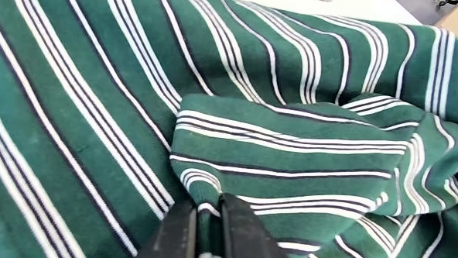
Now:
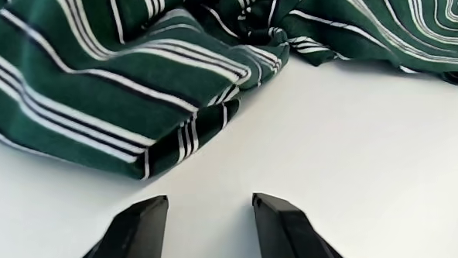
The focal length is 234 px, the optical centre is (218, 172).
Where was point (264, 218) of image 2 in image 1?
on the gripper
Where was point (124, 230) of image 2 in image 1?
on the gripper
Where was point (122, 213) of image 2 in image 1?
on the gripper
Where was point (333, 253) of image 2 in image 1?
on the gripper
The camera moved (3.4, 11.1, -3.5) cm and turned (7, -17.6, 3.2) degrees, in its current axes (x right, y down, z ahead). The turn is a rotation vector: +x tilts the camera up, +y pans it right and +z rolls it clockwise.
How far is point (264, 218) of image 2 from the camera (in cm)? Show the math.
In image 1: it moves with the camera, so can't triangulate
Depth by eye ≈ 8.4 cm
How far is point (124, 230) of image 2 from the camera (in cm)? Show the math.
In image 1: it moves with the camera, so can't triangulate
Depth by eye ≈ 6.9 cm
